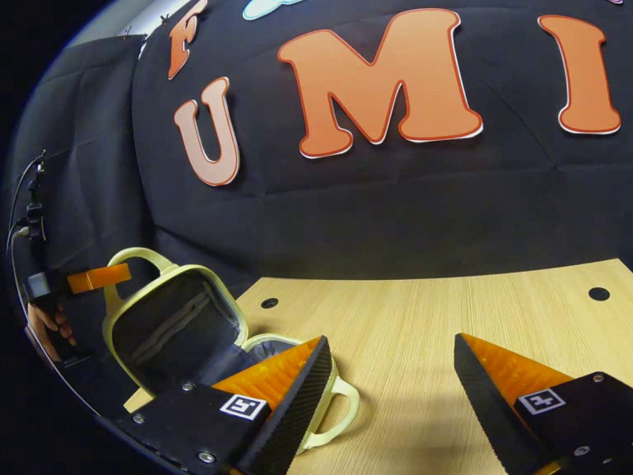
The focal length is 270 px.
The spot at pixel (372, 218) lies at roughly 55.7 cm from the camera.
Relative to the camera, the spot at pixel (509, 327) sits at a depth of 38.6 cm.
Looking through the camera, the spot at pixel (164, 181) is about 74.4 cm away.
